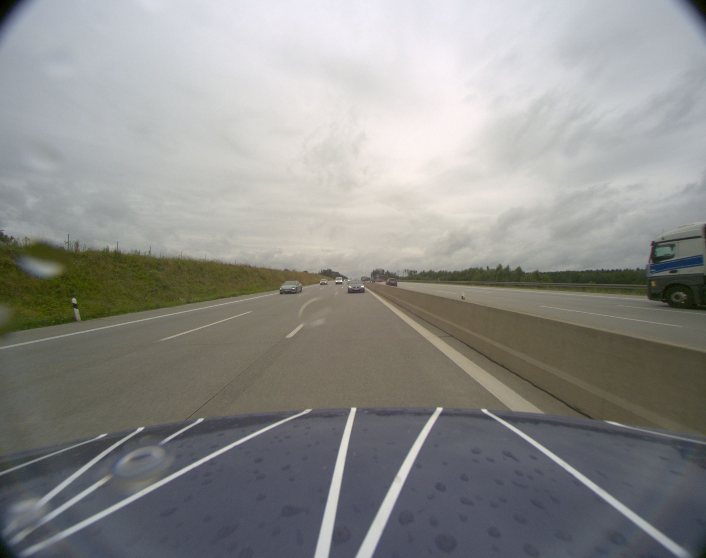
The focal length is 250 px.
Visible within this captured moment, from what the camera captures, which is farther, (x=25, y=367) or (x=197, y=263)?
(x=197, y=263)

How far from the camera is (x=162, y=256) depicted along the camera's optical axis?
28.6m

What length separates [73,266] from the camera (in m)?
17.8

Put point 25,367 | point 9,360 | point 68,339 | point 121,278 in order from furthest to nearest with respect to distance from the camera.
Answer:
point 121,278, point 68,339, point 9,360, point 25,367

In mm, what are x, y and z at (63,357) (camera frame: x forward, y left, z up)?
(6225, 7044, -1897)

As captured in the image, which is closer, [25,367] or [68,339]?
[25,367]

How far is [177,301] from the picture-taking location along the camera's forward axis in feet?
74.3

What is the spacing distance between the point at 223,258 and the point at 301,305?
3224 cm

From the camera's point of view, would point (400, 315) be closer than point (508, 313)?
Yes

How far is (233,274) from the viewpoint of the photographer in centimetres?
4026

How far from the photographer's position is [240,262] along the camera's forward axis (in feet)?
157

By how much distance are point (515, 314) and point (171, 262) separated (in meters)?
32.4

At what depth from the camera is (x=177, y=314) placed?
14024 millimetres

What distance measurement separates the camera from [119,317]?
520 inches

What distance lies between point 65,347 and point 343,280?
62.4 metres

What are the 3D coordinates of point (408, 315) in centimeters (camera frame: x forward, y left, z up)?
(1055, -230, -152)

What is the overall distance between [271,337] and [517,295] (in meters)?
21.8

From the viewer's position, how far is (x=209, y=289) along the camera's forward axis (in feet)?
95.5

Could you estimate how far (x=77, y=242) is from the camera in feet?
65.7

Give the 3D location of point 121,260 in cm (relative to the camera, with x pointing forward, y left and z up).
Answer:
(2227, 2017, 159)

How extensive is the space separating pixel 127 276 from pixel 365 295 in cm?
1990

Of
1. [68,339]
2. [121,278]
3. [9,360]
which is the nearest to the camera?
[9,360]

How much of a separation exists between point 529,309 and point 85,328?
20.3m
